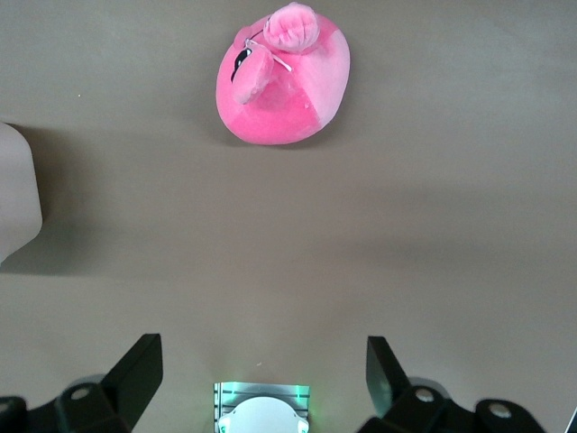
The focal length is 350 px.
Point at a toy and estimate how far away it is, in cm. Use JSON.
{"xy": [283, 74], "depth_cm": 37.8}
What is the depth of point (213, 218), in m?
0.585
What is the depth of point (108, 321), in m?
0.647
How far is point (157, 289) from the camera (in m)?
0.627
